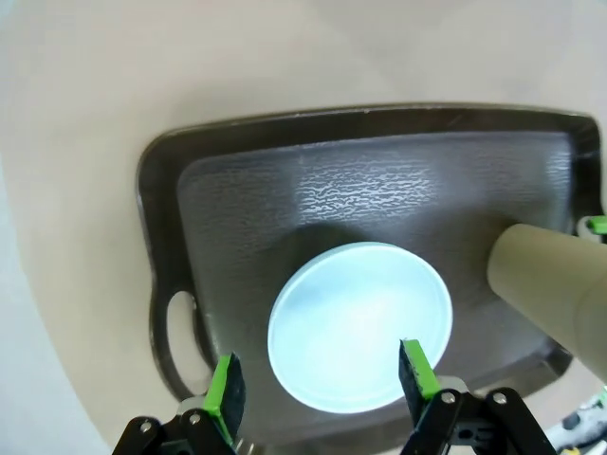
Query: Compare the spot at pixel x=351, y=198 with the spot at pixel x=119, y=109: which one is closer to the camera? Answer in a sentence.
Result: For the spot at pixel x=351, y=198 versus the spot at pixel x=119, y=109, closer to the camera is the spot at pixel x=119, y=109.
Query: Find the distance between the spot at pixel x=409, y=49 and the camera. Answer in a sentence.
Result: In camera coordinates, the spot at pixel x=409, y=49 has a depth of 0.218 m.
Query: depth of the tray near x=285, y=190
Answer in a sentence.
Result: The z-distance from the camera to the tray near x=285, y=190 is 0.223 m.
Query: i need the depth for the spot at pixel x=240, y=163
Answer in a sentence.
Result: The spot at pixel x=240, y=163 sits 0.211 m from the camera.
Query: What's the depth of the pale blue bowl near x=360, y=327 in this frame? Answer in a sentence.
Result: The pale blue bowl near x=360, y=327 appears at a camera distance of 0.214 m.
